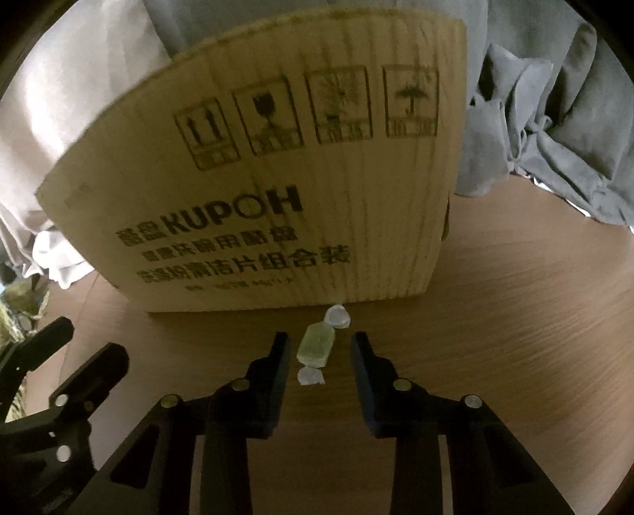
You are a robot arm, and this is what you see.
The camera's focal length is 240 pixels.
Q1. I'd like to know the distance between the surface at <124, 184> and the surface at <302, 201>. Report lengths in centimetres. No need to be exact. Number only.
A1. 8

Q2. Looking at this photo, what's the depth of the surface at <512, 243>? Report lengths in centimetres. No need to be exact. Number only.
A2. 16

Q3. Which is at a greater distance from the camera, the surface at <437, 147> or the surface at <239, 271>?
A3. surface at <239, 271>

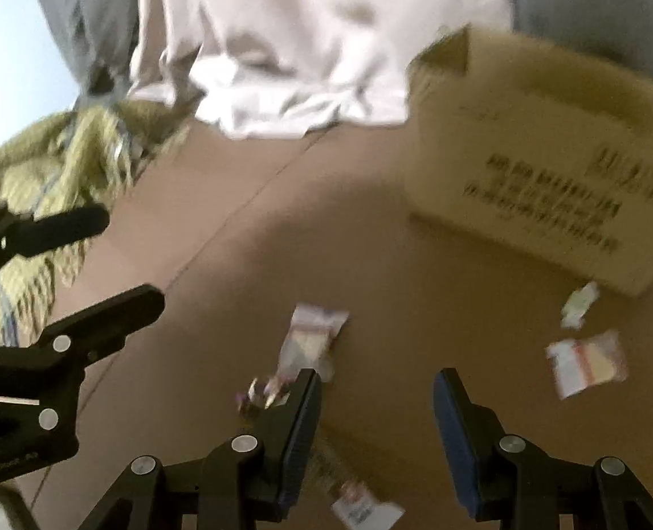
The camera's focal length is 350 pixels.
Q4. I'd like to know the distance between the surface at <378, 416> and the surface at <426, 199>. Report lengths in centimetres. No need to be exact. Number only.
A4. 19

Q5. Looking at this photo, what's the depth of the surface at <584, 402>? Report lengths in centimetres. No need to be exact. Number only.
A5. 18

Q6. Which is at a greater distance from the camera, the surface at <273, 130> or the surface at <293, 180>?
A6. surface at <273, 130>

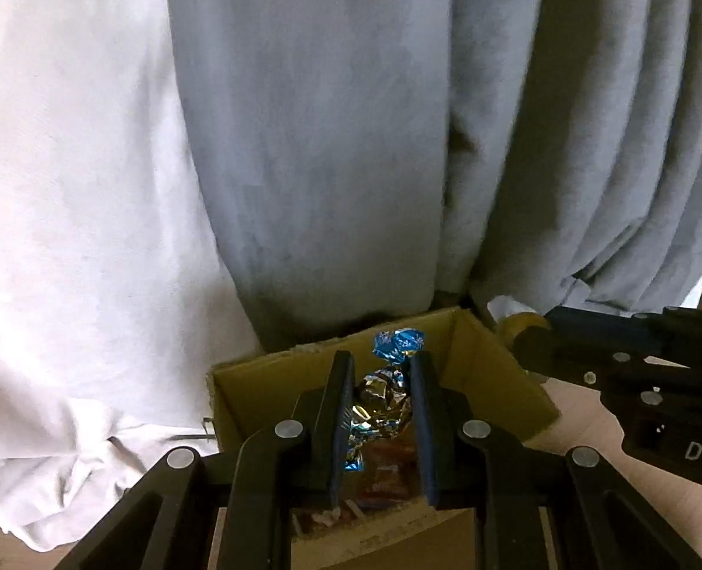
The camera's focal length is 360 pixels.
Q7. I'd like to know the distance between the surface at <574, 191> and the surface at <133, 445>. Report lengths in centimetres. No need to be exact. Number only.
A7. 50

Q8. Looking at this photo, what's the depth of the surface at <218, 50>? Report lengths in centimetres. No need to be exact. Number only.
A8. 17

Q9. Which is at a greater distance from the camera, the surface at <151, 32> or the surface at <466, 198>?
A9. surface at <466, 198>

